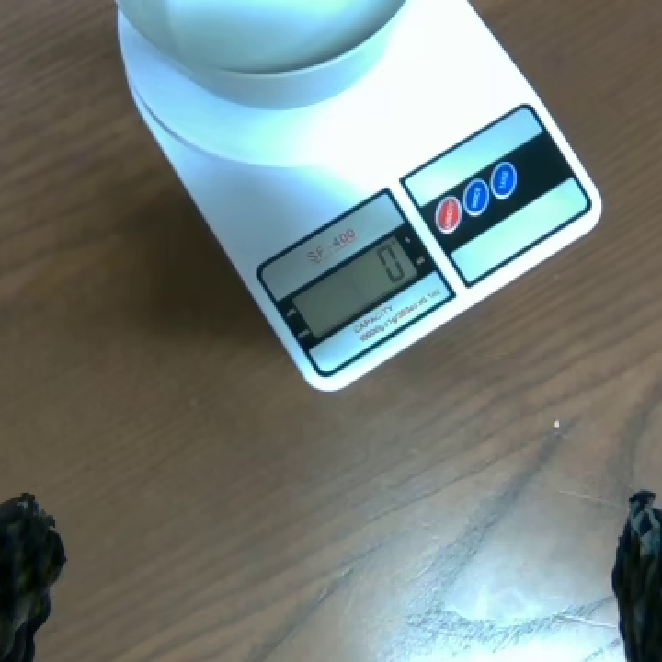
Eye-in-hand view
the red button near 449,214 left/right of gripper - Right
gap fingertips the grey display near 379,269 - 6.8 inches
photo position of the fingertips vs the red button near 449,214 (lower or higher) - Lower
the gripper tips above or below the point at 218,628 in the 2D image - Above
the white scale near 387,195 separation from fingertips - 7.3 inches
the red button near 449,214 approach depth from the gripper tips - 7.2 inches
